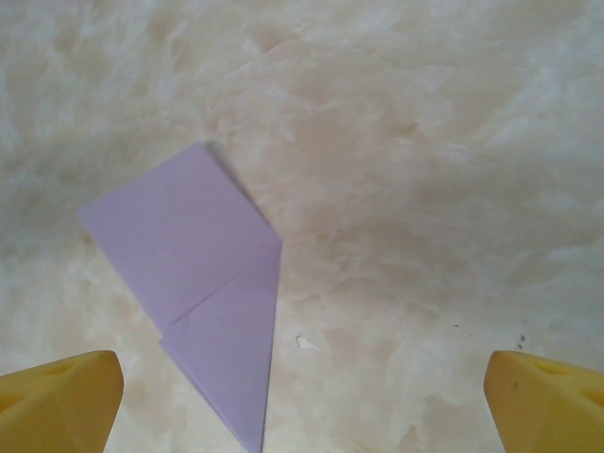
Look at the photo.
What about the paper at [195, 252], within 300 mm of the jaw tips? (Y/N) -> Y
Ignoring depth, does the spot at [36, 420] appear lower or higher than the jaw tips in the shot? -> lower
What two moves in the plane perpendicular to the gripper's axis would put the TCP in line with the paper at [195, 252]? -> left: 76 mm; down: 58 mm
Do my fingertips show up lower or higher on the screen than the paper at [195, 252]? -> lower
